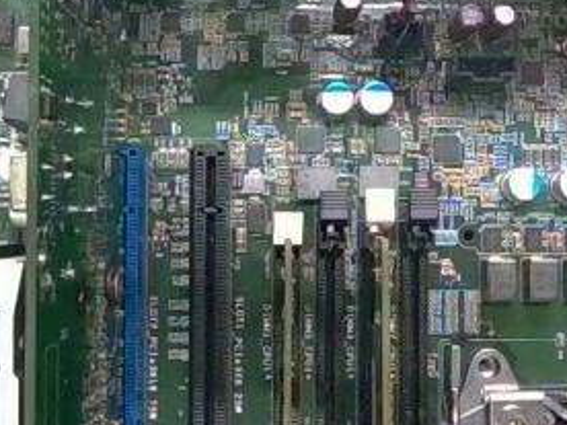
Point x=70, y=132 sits 14 cm from the camera.
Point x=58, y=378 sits 14 cm from the camera.
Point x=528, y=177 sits 19 cm from the camera.
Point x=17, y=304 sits 13 cm from the camera.
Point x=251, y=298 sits 20 cm from the camera.
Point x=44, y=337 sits 13 cm from the camera.
